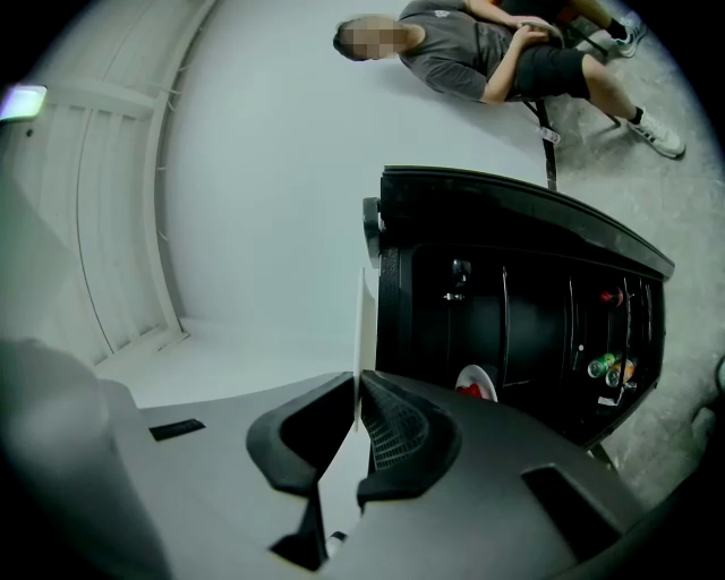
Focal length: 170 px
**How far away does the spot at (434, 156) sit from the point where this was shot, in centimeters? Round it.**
About 60 centimeters

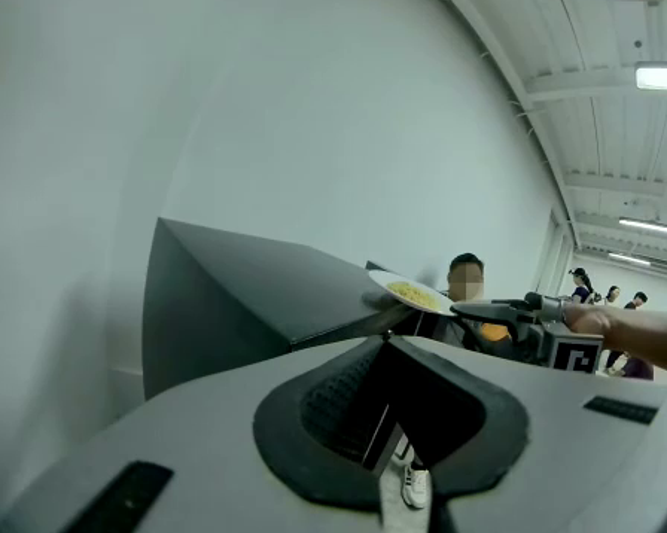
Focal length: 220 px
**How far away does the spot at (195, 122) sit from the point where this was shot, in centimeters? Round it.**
About 58 centimeters

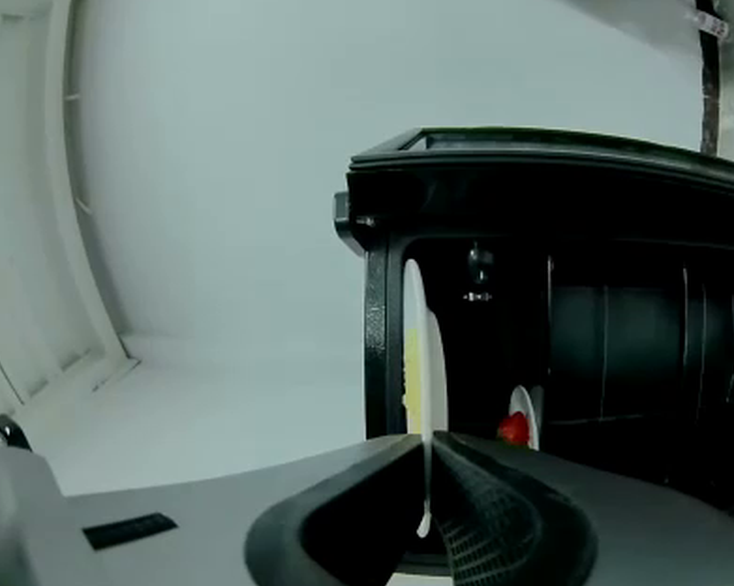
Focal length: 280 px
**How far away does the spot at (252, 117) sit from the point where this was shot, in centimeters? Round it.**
About 83 centimeters

